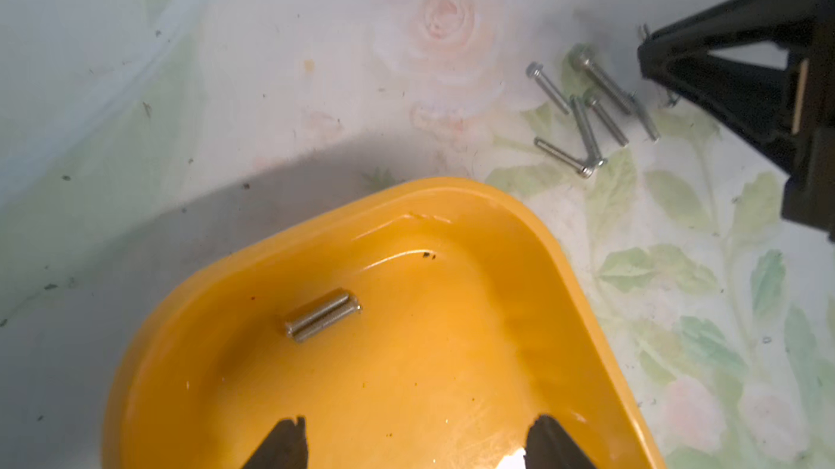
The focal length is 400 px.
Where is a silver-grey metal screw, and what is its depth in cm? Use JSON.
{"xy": [537, 75], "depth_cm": 24.7}
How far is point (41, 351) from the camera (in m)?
0.17
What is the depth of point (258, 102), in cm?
21.3
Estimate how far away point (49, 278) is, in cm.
17.9
